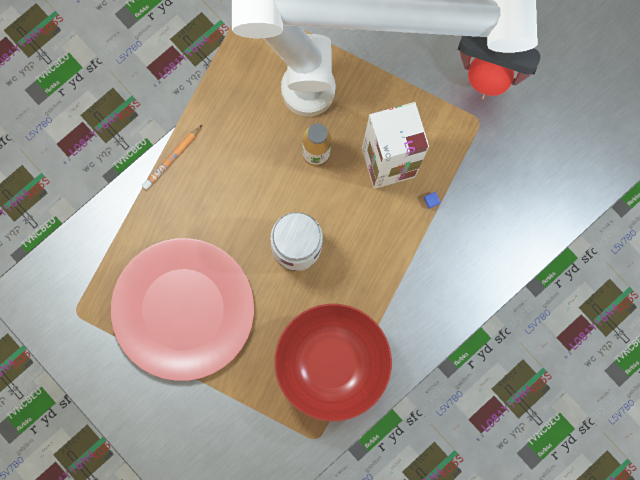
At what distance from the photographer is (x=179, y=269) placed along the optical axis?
6.948 ft

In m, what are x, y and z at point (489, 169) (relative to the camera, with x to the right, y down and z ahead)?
(0.278, -0.115, 2.159)

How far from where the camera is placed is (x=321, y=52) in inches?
78.43

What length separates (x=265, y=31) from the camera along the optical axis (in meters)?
1.747

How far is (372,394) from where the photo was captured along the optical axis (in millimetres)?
2059

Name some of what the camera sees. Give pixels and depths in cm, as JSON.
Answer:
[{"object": "bowl", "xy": [333, 362], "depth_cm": 209.9}, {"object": "plate", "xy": [182, 309], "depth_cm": 210.8}]

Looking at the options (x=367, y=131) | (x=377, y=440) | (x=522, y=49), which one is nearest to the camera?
(x=522, y=49)

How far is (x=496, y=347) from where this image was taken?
9.091ft

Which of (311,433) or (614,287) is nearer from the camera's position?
(311,433)

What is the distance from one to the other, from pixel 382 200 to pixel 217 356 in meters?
0.367

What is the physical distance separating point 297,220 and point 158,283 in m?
0.261

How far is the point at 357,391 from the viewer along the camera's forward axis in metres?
2.083

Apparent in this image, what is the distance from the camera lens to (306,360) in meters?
2.098

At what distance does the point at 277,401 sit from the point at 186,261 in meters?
0.267

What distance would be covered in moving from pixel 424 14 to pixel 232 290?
1.947ft

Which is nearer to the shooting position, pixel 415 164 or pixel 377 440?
pixel 415 164

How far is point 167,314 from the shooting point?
2106mm

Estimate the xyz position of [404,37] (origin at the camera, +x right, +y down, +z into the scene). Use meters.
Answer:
(0.140, -0.337, 2.192)
